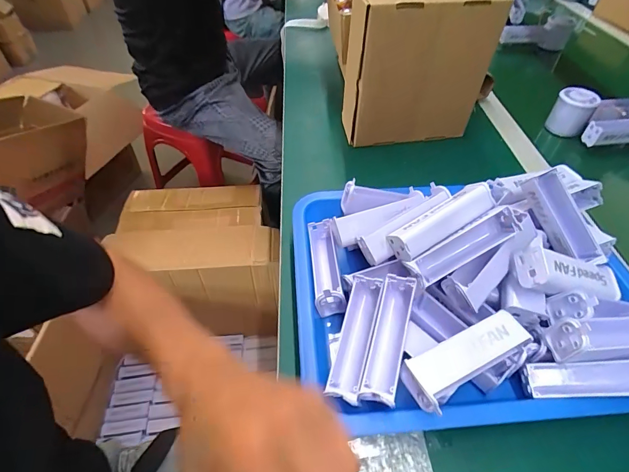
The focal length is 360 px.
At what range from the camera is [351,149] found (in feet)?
1.84

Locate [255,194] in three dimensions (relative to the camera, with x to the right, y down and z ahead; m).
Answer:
(-0.170, -0.119, 1.042)

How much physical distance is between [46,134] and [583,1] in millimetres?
1667

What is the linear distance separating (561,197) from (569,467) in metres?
0.23

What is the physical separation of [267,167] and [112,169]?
83.9cm

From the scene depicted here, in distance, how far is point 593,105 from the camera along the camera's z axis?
0.57 m

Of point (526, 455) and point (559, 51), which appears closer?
point (526, 455)

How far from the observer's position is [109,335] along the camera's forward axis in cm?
34.3

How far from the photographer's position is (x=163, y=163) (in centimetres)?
143.7

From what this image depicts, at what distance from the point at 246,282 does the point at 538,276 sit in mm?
648

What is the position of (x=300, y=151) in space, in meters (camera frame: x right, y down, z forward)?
(-0.022, -0.129, 0.556)

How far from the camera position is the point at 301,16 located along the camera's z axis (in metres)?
0.93

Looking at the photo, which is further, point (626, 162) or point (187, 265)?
point (187, 265)

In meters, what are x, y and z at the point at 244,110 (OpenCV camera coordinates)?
(-0.202, -0.360, 1.039)

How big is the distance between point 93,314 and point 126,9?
2.992 feet

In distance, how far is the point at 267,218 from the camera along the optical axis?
3.211ft

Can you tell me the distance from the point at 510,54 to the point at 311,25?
0.49 m

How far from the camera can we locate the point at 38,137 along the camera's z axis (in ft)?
3.41

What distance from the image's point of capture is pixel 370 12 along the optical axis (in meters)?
0.41

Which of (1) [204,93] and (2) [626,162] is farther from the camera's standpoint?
(1) [204,93]

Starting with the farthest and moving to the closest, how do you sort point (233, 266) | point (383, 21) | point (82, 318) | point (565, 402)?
1. point (233, 266)
2. point (383, 21)
3. point (82, 318)
4. point (565, 402)

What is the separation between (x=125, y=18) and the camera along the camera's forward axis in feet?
3.12

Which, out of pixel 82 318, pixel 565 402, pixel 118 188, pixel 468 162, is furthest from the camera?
pixel 118 188
